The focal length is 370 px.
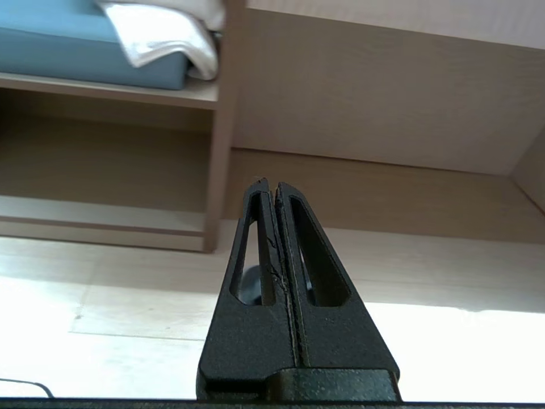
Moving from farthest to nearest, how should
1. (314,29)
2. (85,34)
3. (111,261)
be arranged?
(314,29), (111,261), (85,34)

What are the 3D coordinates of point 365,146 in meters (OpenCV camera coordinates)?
(0.342, -0.216, 1.395)

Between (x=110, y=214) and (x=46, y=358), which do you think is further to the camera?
(x=110, y=214)

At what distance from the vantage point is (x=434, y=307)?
96.6 cm

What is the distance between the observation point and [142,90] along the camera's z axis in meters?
0.68

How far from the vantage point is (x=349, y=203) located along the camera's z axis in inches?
48.03

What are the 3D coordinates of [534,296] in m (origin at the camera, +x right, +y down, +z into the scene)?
(0.720, 0.255, 1.057)

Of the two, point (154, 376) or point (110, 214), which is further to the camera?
point (110, 214)

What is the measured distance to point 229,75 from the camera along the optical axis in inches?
26.13

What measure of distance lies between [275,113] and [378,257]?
59.2 cm

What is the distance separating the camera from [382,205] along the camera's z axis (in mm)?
1245

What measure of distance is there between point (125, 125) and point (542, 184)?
4.895ft

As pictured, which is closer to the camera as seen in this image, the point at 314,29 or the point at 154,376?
the point at 154,376

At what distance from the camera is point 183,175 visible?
1058mm

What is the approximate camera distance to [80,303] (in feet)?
2.56

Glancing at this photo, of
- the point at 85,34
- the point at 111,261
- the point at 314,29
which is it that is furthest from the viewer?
the point at 314,29

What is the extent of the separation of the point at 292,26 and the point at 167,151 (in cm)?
53.4

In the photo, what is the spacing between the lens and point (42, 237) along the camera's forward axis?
2.889 feet

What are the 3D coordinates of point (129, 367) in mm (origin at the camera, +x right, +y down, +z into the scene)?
(-284, 324, 702)

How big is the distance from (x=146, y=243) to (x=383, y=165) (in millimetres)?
932

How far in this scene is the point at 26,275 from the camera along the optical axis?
0.80 metres

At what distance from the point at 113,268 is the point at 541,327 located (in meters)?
1.09

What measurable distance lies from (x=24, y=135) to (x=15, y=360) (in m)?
0.71
